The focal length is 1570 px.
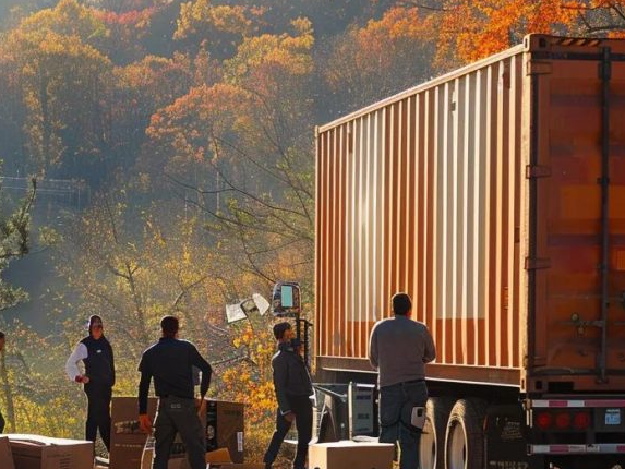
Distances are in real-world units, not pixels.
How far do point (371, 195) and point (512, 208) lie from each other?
4.76m

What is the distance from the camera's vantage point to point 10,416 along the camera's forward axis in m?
43.5

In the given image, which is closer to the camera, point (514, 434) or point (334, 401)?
point (514, 434)

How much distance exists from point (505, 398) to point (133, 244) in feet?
132

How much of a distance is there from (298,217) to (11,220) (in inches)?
323

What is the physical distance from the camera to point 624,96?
12934mm

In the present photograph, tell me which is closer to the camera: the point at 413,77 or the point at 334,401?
the point at 334,401

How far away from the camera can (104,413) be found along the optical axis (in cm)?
1886

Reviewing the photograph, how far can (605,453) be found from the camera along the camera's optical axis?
1284 centimetres

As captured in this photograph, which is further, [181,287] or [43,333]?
[43,333]

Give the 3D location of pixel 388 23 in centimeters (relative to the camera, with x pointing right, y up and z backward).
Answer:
(352, 972, -7234)

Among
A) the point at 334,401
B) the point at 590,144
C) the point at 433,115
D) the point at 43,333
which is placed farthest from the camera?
the point at 43,333

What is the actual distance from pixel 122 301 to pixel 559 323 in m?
39.1

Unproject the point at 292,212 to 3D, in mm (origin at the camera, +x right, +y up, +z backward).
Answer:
(-480, 546, -38372)

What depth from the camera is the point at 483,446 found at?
553 inches

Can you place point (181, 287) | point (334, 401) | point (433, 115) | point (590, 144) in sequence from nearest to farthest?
point (590, 144) → point (433, 115) → point (334, 401) → point (181, 287)

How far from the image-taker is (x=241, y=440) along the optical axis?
55.2 feet

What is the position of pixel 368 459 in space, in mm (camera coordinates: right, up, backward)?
(467, -1890, -13118)

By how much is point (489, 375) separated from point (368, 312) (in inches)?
170

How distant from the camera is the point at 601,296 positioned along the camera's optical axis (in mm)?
12812

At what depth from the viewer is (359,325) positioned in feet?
60.0

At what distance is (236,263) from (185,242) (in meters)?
5.35

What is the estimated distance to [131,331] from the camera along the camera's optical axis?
4851cm
